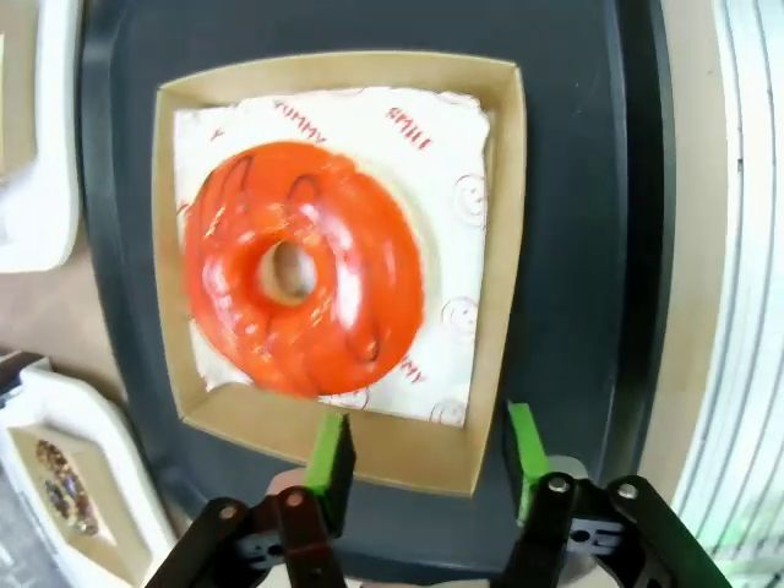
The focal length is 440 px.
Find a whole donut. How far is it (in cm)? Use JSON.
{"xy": [303, 195], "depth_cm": 13.0}
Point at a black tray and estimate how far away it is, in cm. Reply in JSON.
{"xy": [583, 342], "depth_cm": 15.8}
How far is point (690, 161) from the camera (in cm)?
12.7
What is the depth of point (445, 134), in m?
0.138
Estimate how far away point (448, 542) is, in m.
0.203
